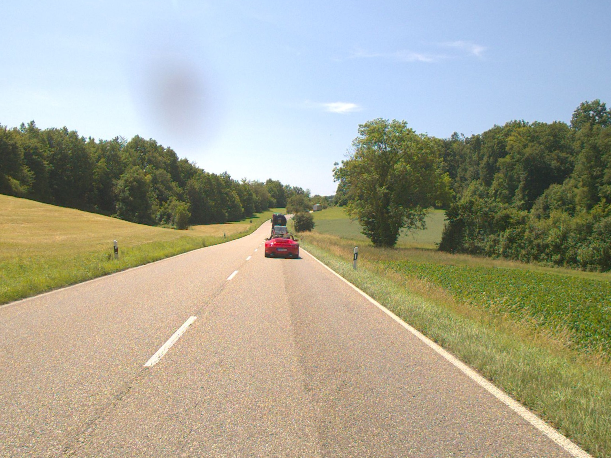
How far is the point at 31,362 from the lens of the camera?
7009 mm

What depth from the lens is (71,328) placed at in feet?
30.8

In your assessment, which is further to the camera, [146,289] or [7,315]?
[146,289]

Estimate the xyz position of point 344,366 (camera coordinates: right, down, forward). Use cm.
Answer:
(44, 149, 726)

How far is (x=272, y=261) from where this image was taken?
3041 centimetres

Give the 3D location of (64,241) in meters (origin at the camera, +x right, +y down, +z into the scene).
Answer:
(-11.76, 0.61, 30.81)

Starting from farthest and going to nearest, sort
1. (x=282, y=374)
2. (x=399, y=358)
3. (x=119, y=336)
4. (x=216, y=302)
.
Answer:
1. (x=216, y=302)
2. (x=119, y=336)
3. (x=399, y=358)
4. (x=282, y=374)

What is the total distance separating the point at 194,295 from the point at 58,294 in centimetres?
293

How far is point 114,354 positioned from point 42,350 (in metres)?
0.87

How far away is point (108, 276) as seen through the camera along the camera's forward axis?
18806 mm

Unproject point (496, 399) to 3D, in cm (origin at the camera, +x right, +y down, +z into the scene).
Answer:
(178, 152, 597)

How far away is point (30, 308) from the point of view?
37.6ft

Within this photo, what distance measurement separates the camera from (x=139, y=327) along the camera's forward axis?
9.67m

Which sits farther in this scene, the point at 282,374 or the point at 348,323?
the point at 348,323

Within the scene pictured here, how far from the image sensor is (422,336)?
9.37 metres

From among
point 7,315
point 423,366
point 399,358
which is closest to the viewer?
point 423,366

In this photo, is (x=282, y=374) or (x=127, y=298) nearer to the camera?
(x=282, y=374)

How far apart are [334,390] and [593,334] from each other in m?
16.0

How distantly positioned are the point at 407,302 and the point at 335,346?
4.87m

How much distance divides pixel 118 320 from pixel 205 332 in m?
1.73

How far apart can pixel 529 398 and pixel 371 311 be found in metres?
6.50

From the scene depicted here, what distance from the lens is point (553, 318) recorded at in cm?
2213

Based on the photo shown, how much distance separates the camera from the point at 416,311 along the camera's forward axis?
1133 centimetres
